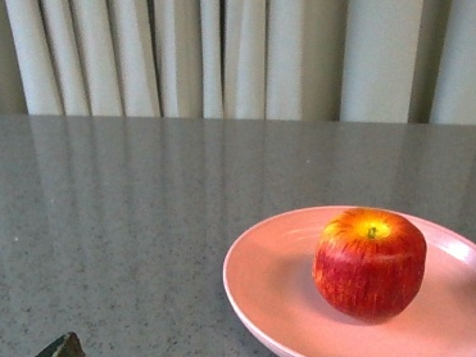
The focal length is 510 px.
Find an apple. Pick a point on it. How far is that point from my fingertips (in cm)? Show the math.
Where the fingertips would meet: pixel (288, 340), depth ≈ 10.2 cm
Apple: pixel (370, 265), depth ≈ 30.1 cm
Forward = object depth − fingertip depth = 30.1 − 10.2 = 19.9 cm
Right of the fingertips ≈ 6.6 cm
Down from the fingertips ≈ -0.2 cm
Total distance = √(forward² + right² + down²) = √(19.9² + 6.6² + (-0.2)²) = 21.0 cm
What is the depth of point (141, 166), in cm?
57.7
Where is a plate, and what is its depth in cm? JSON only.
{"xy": [270, 301], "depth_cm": 35.0}
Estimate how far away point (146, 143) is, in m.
0.644
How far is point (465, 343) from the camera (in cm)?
31.5
